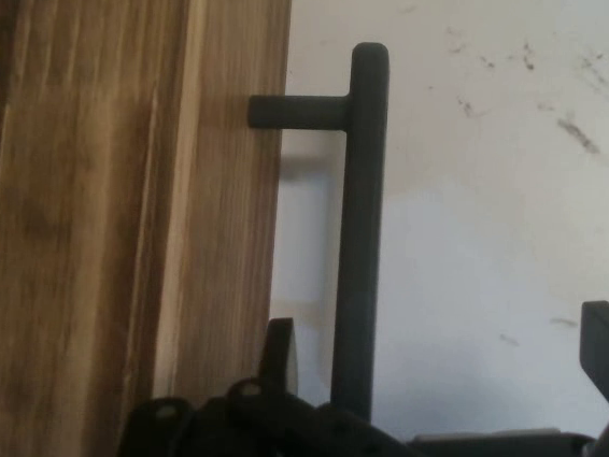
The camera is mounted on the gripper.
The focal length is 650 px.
Order point (230, 132) and point (20, 16) by distance to the camera: which is closest? Reply in plain English.
Answer:
Point (20, 16) is closer.
Estimate the camera's range to point (186, 358). (in cm) Reply in plain English.
Answer:
Estimated at 20.8 cm.
Which is farther away in this picture, point (210, 315) or point (9, 325)? Reply in plain English.
Answer:
Point (210, 315) is deeper.
What is the distance between the camera and point (150, 230) in cm? Reply in plain English.
Answer:
Point (150, 230) sits about 19.5 cm away.
What distance is there between point (20, 16) and point (150, 230) in cm? Reply in plain English.
Answer:
Looks like 7.9 cm.
Give the depth of point (61, 218) relative to the camera. (in cm) Reply in plain English.
Answer:
It's 19.4 cm away.
